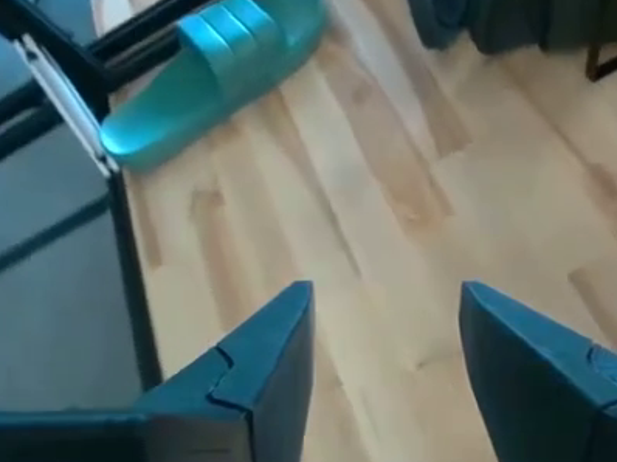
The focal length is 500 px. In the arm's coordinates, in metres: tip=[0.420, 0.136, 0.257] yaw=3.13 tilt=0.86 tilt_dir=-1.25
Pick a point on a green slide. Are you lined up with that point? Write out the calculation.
Green slide: pixel (251, 37)
Spot straight below the gripper: (505, 405)
Gap right in the picture: about -0.181 m
Gap up in the picture: about 0.317 m
Picture right, in the arm's axes = (cos(yaw), sin(yaw)) = (cos(3.13), sin(3.13)) = (-1.000, 0.012)
Picture up, in the arm's axes = (-sin(yaw), cos(yaw)) = (-0.012, -1.000)
Move = gap right * picture right + gap up * picture up = -0.181 * (-1.000, 0.012) + 0.317 * (-0.012, -1.000) = (0.177, -0.319) m
New position = tip + move = (0.420, 0.136) + (0.177, -0.319) = (0.597, -0.183) m
Distance to move = sqrt(0.177^2 + (-0.319)^2) = 0.365 m
Lined up (within 0.02 m)? 0.365 >= 0.02, so no
